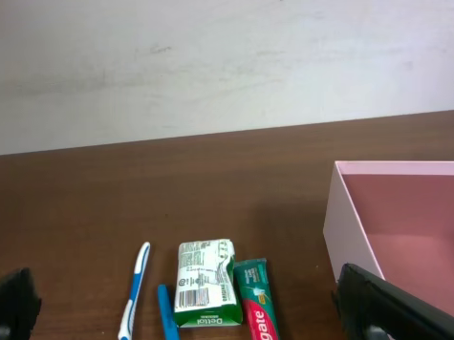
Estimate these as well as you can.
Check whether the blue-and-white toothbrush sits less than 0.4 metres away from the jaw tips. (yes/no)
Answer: yes
